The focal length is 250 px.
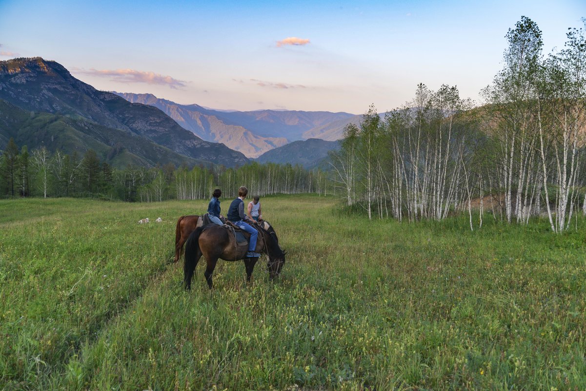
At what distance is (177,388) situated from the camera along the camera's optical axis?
135 inches

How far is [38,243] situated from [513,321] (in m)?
15.4

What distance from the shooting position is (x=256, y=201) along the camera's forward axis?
9219mm

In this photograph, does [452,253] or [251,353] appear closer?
[251,353]

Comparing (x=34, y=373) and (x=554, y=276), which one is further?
(x=554, y=276)

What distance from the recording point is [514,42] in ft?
50.1

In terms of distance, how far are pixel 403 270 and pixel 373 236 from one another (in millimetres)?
6200

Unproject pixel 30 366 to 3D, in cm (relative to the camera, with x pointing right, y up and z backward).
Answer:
(-372, -243, -354)

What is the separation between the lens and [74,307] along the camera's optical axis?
5328 millimetres

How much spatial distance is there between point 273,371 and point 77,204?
43642 mm

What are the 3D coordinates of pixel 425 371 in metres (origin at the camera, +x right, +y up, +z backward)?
(2.07, -2.75, -3.92)

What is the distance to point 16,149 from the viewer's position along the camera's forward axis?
6269cm

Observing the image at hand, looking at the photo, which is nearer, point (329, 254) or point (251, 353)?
point (251, 353)

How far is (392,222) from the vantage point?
19.9 metres

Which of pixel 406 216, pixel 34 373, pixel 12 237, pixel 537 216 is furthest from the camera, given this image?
pixel 406 216

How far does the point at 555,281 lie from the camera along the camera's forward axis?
294 inches

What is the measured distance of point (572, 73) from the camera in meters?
12.7

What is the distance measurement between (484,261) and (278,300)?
8.51 metres

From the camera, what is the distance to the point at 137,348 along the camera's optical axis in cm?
425

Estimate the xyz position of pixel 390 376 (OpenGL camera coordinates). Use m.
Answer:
(1.47, -2.75, -3.79)

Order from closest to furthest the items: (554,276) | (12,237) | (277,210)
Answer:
(554,276), (12,237), (277,210)

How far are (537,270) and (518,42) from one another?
48.3 ft

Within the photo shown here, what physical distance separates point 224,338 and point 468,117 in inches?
844
